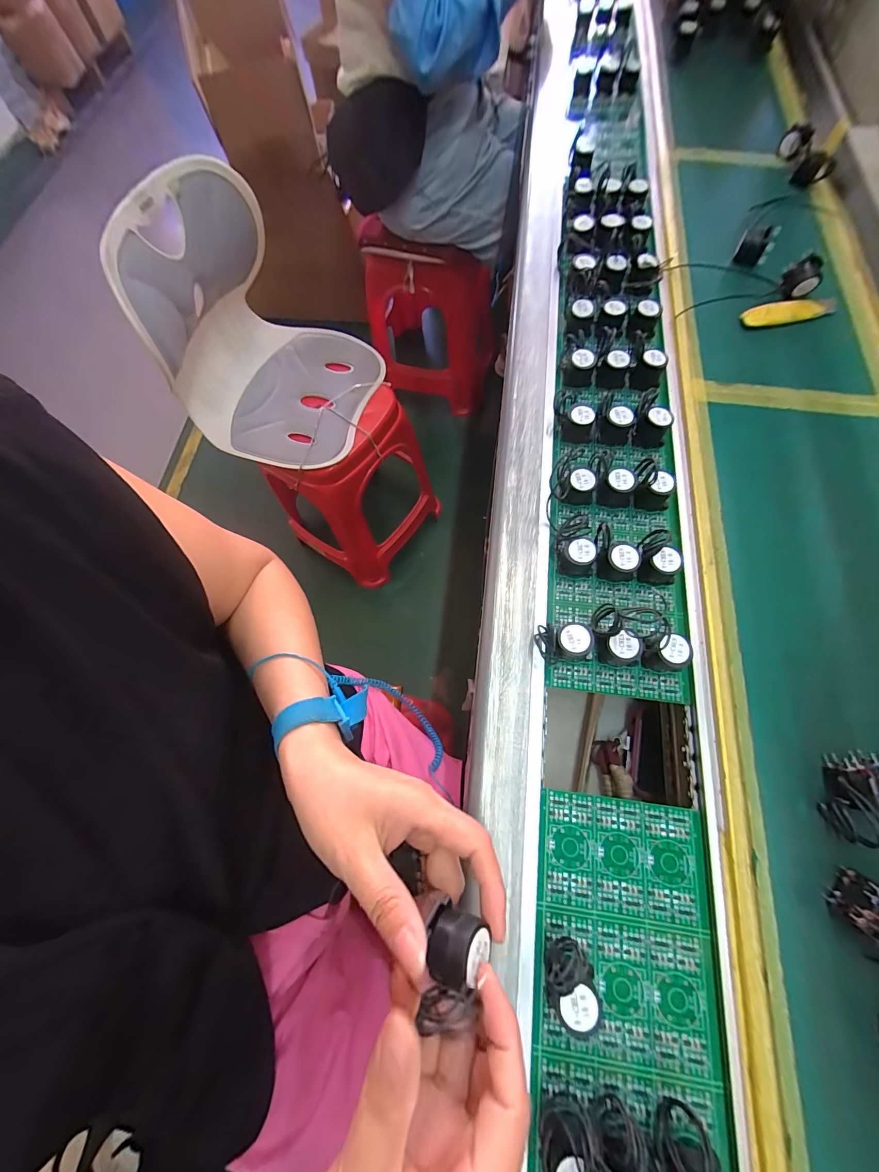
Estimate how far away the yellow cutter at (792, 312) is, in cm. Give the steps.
Edge pixels: (739, 320), (833, 306)
Real size across the view ≈ 9.4 cm
Size in pixels = √((833 - 739)² + (320 - 306)²) = 95 px
Focal length ≈ 390 px
Depth = focal length · real size / size in pixels = 390 · 9.4 / 95 = 38.6 cm
